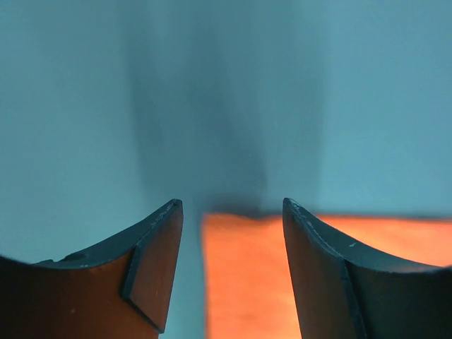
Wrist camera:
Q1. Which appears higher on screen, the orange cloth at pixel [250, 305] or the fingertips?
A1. The fingertips.

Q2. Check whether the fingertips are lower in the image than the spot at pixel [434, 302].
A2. No.

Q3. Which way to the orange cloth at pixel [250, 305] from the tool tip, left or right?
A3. Right.

